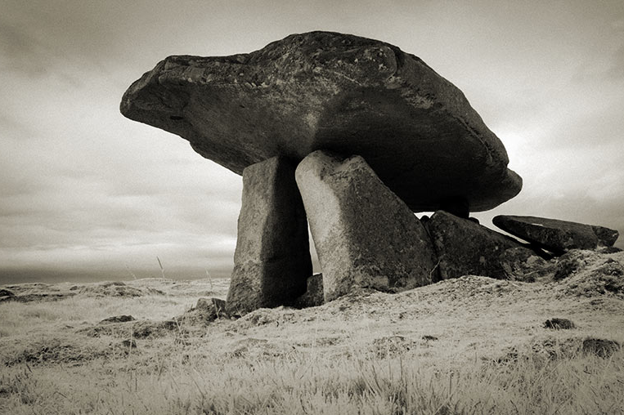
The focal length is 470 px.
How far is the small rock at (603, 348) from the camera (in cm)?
291.2
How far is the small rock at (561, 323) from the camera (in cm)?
370.1
